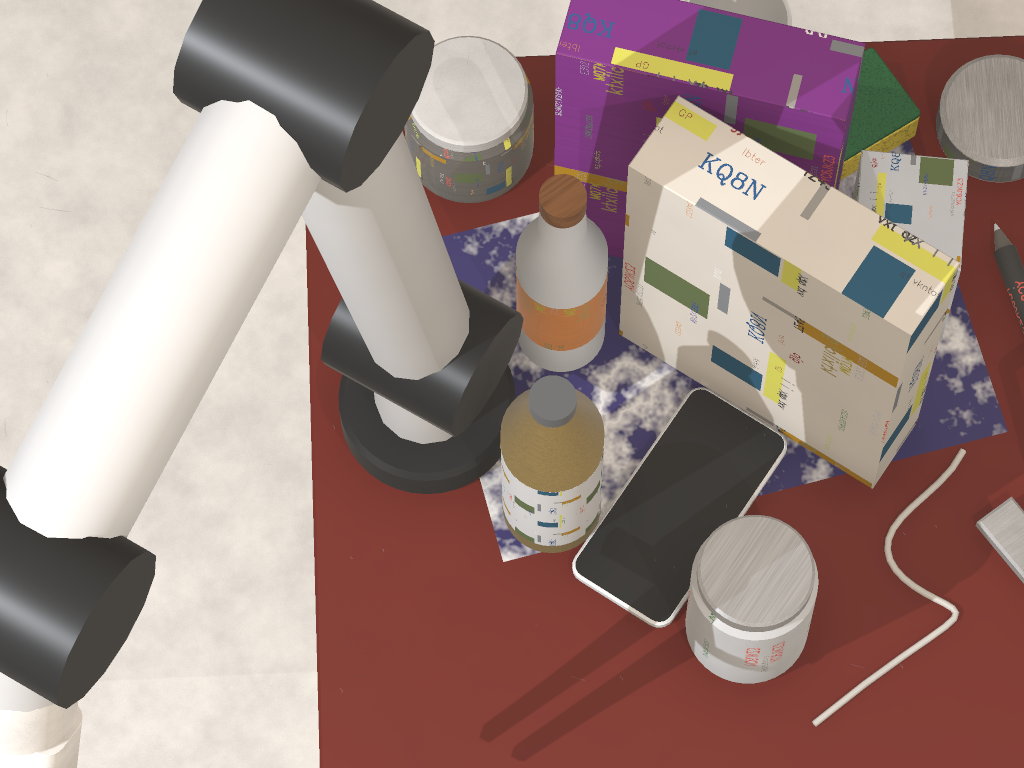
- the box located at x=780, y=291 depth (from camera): 2.36m
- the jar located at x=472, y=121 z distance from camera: 2.55m
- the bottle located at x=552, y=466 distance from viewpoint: 2.40m
